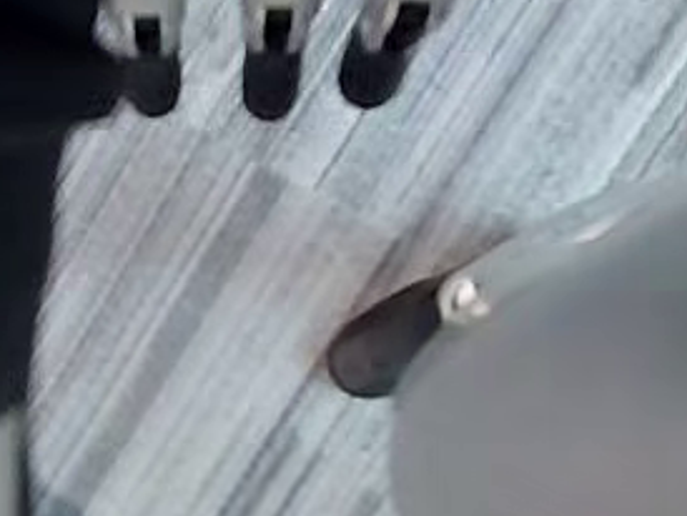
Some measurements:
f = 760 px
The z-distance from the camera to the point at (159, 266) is fifty-nine centimetres.
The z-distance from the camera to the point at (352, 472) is fifty-six centimetres.
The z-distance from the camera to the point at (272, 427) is fifty-six centimetres.
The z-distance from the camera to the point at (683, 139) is fifty-nine centimetres.
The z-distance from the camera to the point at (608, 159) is fifty-nine centimetres.
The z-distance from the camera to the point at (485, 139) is fifty-nine centimetres.
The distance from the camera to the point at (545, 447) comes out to nineteen centimetres.
